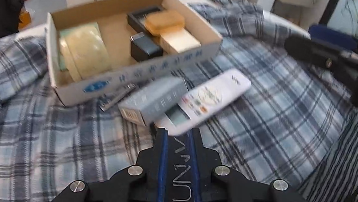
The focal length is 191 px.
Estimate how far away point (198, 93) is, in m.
0.225
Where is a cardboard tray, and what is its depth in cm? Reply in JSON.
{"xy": [124, 77], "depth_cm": 21.9}
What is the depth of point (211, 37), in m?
0.292
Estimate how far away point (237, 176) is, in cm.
7.2
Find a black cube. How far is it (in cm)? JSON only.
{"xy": [144, 49], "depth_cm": 24.5}
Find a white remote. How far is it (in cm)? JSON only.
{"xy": [209, 100], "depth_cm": 22.1}
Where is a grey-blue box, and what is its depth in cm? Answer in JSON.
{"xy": [152, 103], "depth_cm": 17.9}
